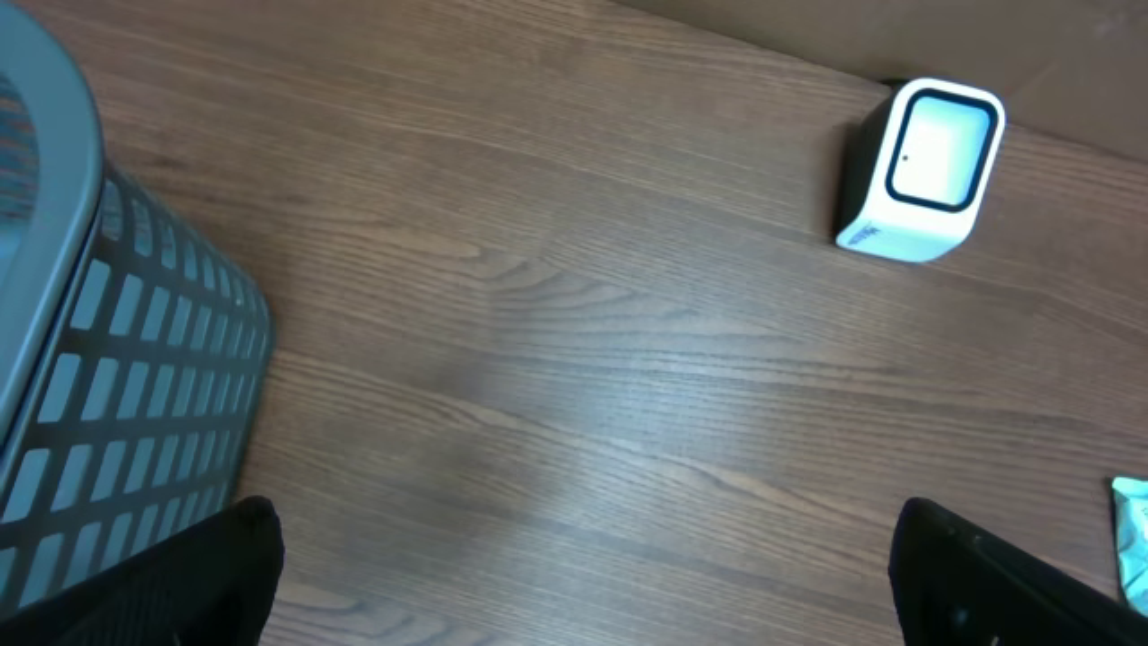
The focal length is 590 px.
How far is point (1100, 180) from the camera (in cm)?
53.5
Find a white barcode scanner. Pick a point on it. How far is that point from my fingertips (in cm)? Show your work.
Where the fingertips would meet: at (571, 531), depth: about 9.5 cm
White barcode scanner: at (926, 140), depth: about 43.9 cm
Forward = object depth - fingertip depth = 43.9 - 9.5 = 34.4 cm
Right of the fingertips: about 26.6 cm
Down from the fingertips: about -17.4 cm
Distance = sqrt(forward^2 + right^2 + down^2) = sqrt(34.4^2 + 26.6^2 + (-17.4)^2) = 46.8 cm
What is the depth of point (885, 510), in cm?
47.2
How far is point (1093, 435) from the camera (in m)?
0.50
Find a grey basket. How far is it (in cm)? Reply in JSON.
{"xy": [137, 334], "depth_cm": 25.4}
